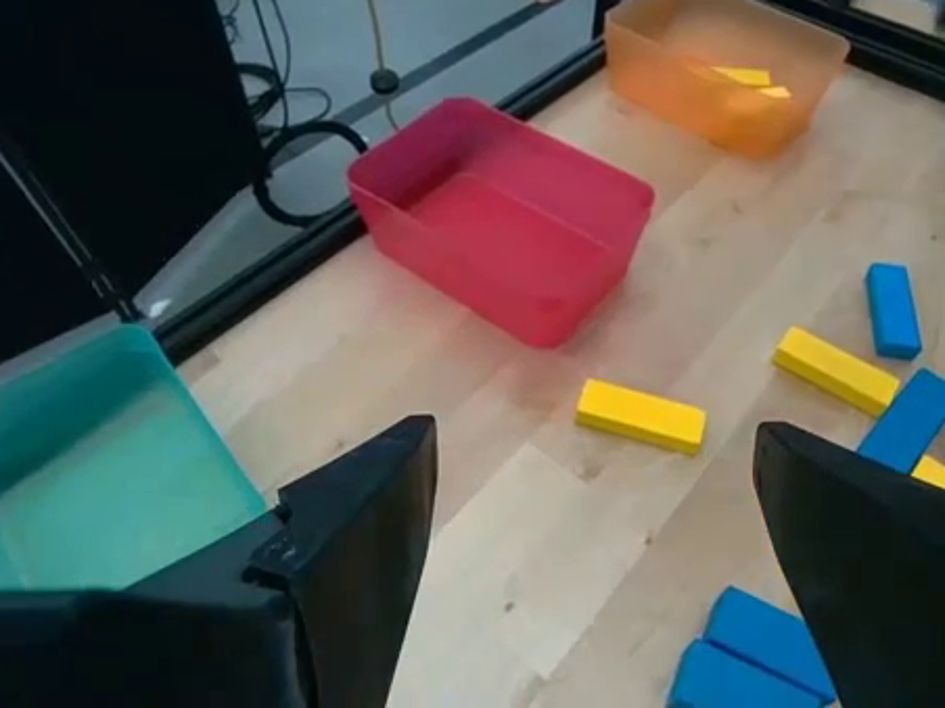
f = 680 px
Q: The teal bin seen at x=57, y=458: nearer than 200 millimeters to the end effector's fingertips?
A: no
